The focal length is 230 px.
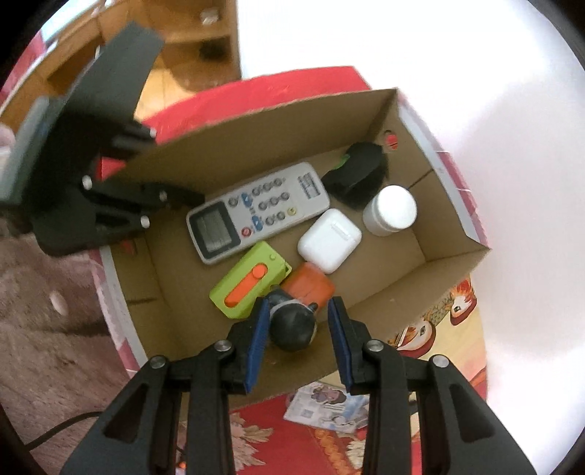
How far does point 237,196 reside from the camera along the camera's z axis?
21.0cm

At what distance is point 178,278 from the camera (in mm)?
199

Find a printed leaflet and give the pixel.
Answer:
(329,406)

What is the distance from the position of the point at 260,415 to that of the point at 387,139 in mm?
325

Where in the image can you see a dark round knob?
[293,325]

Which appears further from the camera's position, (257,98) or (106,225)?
(257,98)

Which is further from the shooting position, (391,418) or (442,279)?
(442,279)

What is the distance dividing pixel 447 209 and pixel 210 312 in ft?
0.814

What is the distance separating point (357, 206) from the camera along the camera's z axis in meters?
0.227

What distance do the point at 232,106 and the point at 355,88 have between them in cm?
17.7

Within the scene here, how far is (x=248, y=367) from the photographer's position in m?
0.073

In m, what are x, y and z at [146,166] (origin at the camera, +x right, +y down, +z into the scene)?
(-0.109, -0.060, 0.138)

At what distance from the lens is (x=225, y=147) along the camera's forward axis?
0.534 ft

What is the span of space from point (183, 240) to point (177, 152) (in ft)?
0.308

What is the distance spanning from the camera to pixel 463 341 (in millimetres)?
224

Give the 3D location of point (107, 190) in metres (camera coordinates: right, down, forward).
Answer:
(-0.129, -0.038, 0.116)

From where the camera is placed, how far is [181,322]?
0.628 ft

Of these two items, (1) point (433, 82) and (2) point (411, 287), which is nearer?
(2) point (411, 287)

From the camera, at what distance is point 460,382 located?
0.051 m
